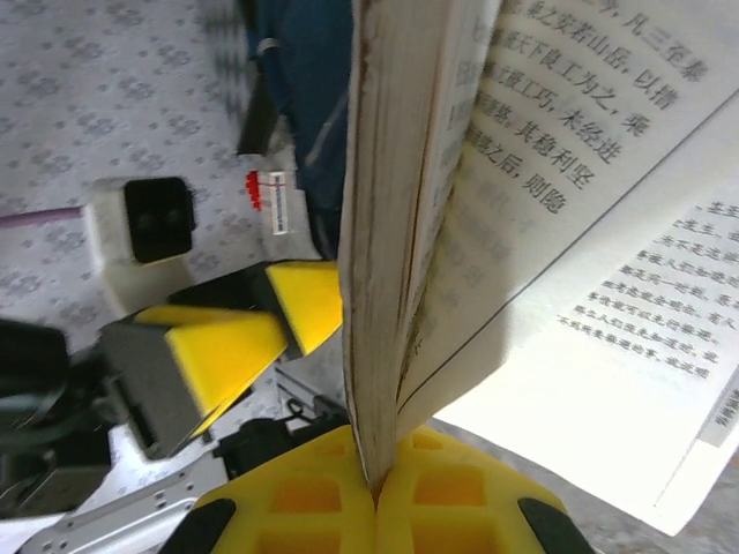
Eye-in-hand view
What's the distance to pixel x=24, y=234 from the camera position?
65.3 centimeters

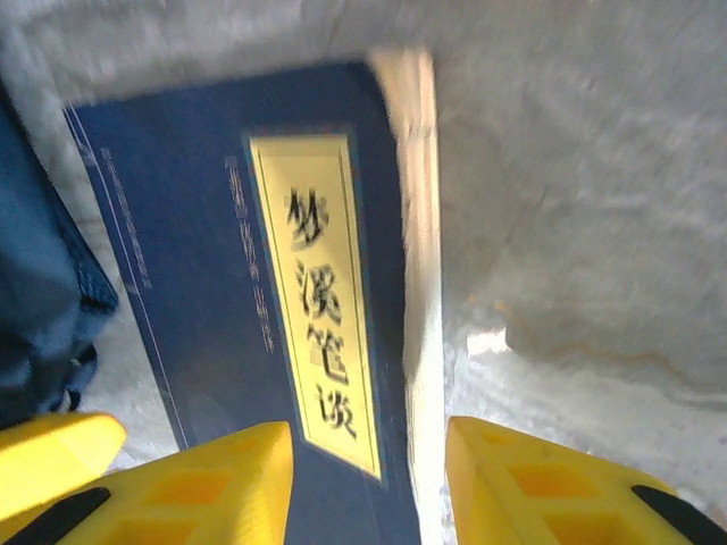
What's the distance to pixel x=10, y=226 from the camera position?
16.0 centimeters

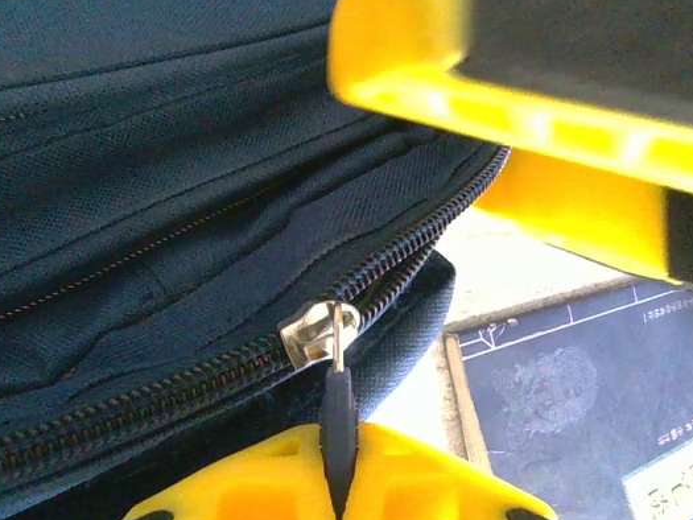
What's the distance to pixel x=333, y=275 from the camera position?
9.9 centimeters

